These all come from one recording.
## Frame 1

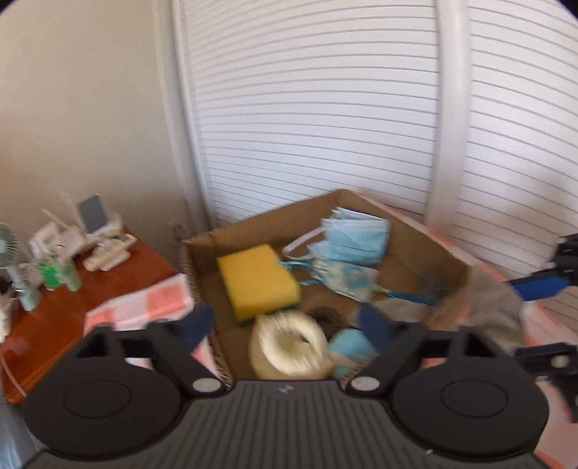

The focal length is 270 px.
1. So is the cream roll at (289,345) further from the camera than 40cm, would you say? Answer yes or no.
No
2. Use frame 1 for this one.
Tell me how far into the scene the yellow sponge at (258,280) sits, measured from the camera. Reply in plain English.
About 28.5cm from the camera.
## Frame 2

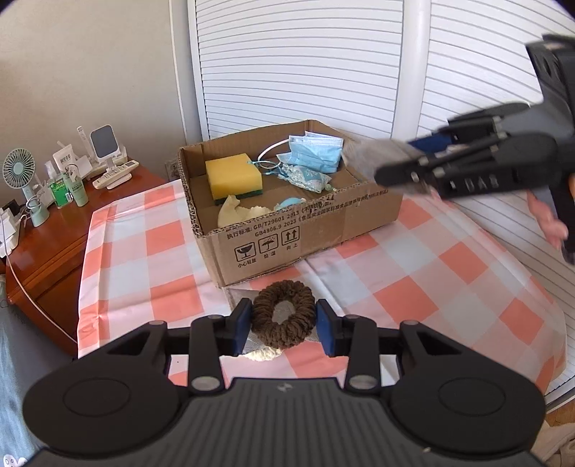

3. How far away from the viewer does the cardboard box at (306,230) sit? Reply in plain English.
Maybe 27.2cm.
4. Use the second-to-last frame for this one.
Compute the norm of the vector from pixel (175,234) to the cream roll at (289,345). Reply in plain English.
It's about 82.5cm.
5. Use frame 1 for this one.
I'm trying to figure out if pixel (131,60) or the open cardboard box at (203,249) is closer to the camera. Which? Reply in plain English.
The open cardboard box at (203,249) is nearer the lens.
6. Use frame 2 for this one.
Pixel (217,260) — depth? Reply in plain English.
24.5cm from the camera.
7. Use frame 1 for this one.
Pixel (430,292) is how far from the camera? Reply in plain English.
I'd say 26.9cm.
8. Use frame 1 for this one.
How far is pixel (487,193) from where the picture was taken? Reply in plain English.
Estimated at 33.8cm.
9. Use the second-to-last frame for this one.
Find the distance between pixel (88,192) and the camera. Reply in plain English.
Somewhere near 62.6cm.
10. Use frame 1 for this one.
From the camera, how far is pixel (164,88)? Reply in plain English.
Depth: 69.4cm.
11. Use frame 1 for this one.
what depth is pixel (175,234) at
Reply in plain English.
Depth: 93.2cm.
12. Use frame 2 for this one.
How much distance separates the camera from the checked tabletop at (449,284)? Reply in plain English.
Close to 26.3cm.
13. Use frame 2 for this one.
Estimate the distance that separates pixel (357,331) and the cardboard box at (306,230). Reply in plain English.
I'd say 18.9cm.
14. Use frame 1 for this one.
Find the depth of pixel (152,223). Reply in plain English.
The camera is 84.5cm from pixel (152,223).
